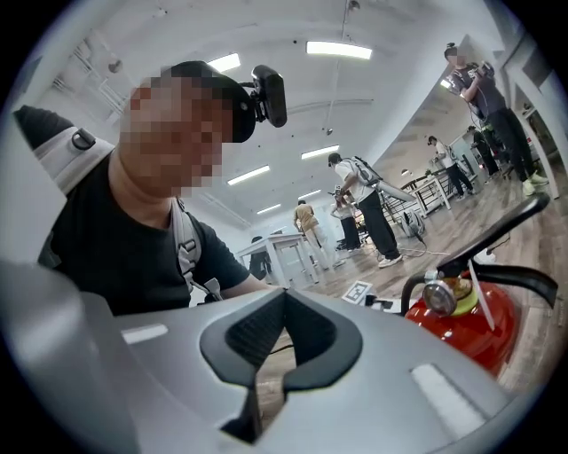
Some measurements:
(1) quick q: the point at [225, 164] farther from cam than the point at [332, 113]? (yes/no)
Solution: yes
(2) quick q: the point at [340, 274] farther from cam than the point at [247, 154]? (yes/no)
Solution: no
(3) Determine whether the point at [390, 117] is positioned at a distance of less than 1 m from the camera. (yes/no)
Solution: no
